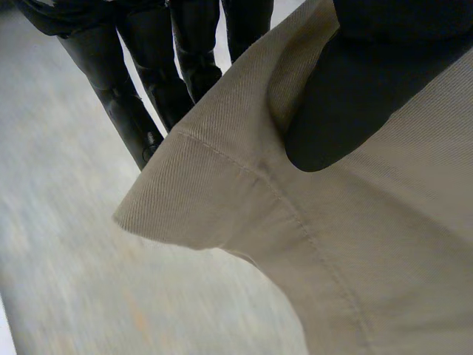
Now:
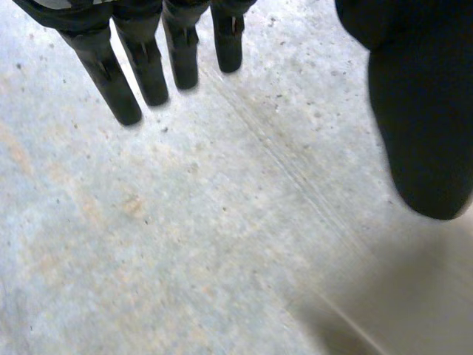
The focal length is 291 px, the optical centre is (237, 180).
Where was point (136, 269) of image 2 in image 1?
out of view
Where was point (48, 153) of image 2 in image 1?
[163, 324]
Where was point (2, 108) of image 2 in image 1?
[129, 280]
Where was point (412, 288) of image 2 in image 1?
out of view
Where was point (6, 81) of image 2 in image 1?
[132, 256]
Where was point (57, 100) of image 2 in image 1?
[169, 274]
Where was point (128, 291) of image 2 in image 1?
out of view
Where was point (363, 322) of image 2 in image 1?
out of view
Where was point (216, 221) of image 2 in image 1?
out of view
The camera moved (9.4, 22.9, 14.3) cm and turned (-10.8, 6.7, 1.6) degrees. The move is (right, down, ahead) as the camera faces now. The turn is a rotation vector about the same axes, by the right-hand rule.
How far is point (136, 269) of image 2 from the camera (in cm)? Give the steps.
Same point in image 1: out of view, so can't triangulate
Estimated depth ≈ 42.8 cm
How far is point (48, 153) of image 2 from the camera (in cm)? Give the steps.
Same point in image 1: (163, 324)
Lens distortion: small
Without the rotation = (163, 324) rotated by (10.8, -6.7, -1.6) degrees = (135, 267)
Disparity in y = 267 - 153 = 114 px
Pixels from centre = 267 - 180 = 87 px
Depth = (focal length · move down - pixels from centre · move ahead) / disparity = (291 · 22.9 - 87 · 14.3) / 114 = (6663.9 - 1244.1) / 114 = 5419.8 / 114 = 47.5 cm
